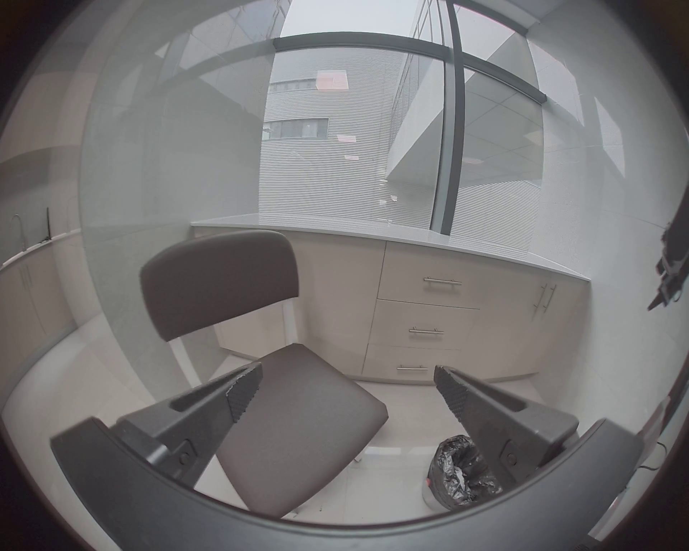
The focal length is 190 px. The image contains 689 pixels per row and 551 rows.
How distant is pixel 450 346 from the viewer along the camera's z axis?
2.474 feet

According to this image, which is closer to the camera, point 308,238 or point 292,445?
point 292,445

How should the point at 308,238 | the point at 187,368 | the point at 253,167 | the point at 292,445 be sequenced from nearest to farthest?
the point at 292,445
the point at 187,368
the point at 308,238
the point at 253,167

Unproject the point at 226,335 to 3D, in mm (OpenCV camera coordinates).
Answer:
(-622, 314, 863)

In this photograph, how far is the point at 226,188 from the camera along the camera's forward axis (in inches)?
31.52

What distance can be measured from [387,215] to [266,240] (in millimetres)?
1160

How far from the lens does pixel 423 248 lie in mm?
607

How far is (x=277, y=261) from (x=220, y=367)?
884 millimetres

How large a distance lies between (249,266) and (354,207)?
1169 mm

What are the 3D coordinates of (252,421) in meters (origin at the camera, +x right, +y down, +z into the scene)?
(-0.208, 0.328, 0.328)

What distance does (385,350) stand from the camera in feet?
2.60

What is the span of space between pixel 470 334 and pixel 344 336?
0.57m

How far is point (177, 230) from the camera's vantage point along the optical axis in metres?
0.56

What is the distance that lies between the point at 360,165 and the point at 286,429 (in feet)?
5.17

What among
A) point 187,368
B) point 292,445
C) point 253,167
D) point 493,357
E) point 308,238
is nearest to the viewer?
point 292,445

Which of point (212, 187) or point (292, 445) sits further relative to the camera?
point (212, 187)

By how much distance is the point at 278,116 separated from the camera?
1.23 m

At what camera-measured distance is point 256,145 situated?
0.94m

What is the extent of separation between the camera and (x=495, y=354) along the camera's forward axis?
0.75 m

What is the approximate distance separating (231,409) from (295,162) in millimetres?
1663

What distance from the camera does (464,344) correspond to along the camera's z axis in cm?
74.4

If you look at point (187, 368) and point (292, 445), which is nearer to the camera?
point (292, 445)

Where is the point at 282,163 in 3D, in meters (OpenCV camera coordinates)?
(-0.510, -0.938, 1.363)
